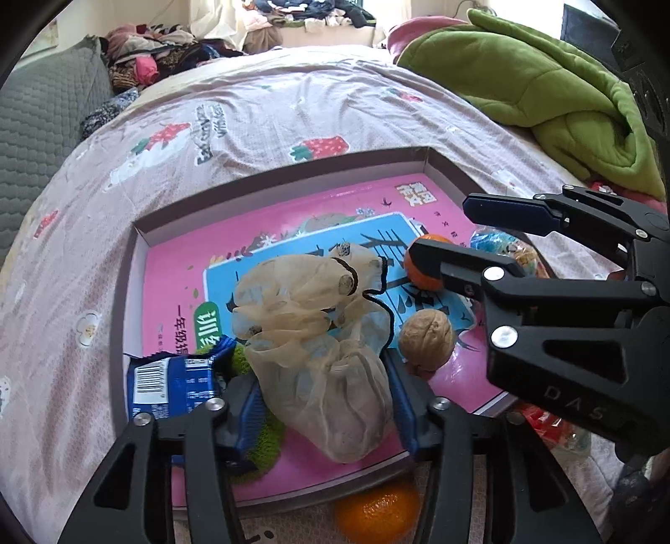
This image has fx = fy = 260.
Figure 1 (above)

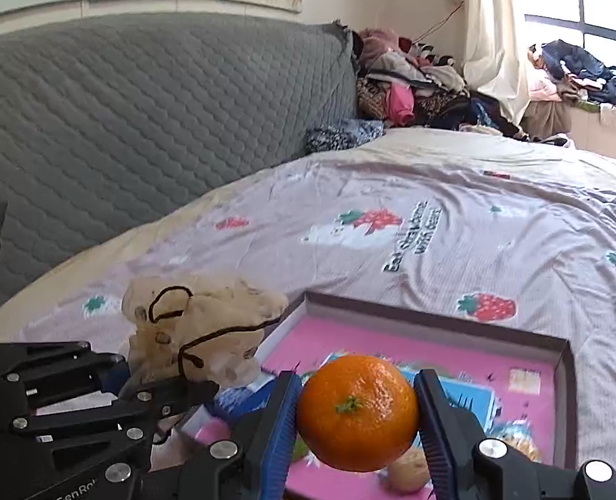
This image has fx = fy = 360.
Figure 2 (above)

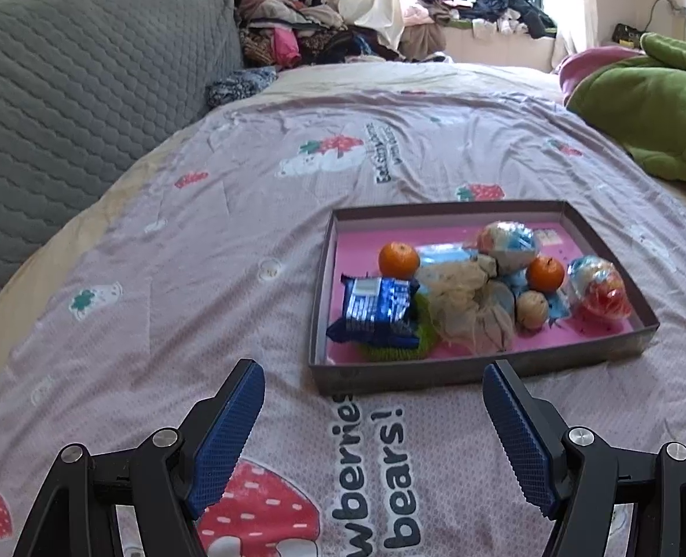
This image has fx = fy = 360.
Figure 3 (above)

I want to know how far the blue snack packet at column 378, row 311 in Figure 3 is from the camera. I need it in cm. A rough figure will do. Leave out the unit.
27
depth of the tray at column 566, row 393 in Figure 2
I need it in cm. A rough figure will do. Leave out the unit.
24
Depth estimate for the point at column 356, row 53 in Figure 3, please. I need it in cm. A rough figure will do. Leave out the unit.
171
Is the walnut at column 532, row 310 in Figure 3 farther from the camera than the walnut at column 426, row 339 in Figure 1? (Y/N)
Y
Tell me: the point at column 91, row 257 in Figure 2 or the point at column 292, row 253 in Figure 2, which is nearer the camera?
point at column 292, row 253 in Figure 2
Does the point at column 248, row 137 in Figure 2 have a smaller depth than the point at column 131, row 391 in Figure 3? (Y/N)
N
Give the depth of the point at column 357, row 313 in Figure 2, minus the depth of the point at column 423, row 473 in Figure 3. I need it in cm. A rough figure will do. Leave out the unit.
19
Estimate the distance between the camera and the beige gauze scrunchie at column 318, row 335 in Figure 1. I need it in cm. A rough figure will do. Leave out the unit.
10
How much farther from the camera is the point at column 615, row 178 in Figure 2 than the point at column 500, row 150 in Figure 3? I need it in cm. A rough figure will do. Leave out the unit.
27
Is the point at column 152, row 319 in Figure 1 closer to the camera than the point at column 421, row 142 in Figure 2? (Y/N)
Y
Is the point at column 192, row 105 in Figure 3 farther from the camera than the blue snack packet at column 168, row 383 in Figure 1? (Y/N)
Y
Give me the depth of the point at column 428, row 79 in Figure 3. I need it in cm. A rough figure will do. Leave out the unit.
111
